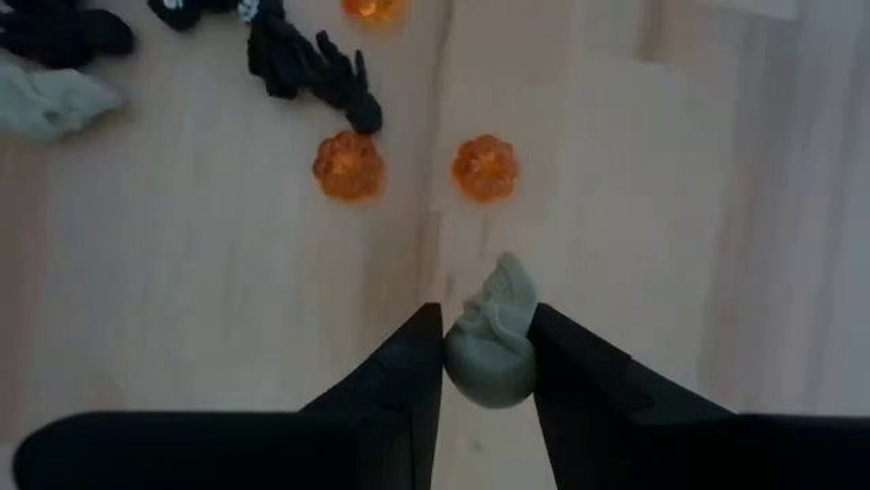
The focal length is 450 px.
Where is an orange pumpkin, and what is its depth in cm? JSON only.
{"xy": [348, 164], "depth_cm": 14.8}
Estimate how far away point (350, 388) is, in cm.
6.7
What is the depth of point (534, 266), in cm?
16.2
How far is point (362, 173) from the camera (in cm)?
14.9
